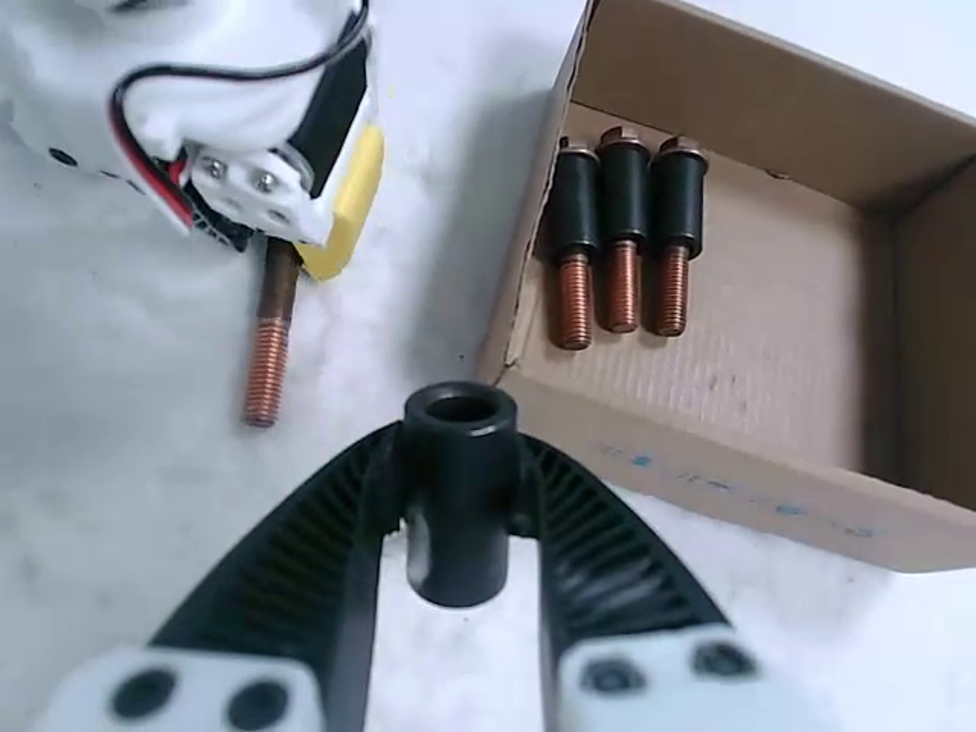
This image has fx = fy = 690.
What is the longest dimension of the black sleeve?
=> 41 mm
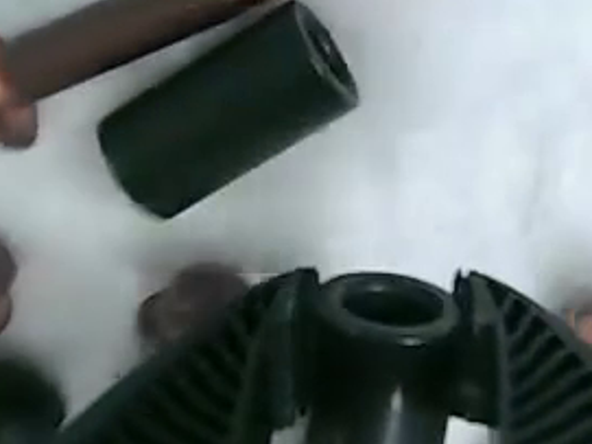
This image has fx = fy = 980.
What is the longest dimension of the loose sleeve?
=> 36 mm
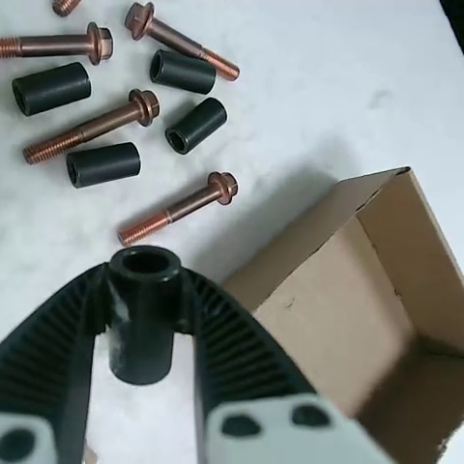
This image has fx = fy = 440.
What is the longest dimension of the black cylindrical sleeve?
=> 41 mm
